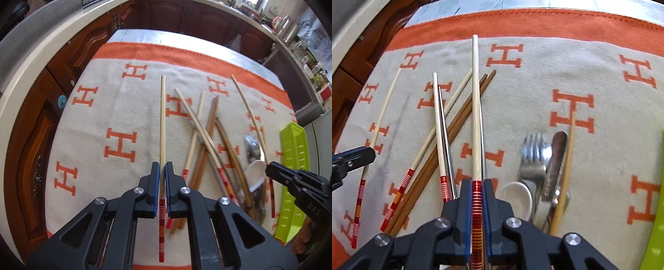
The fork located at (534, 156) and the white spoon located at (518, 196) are 1.5 in apart.
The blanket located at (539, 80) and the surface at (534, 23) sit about 4.5 in from each other.
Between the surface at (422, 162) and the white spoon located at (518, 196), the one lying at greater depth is the surface at (422, 162).
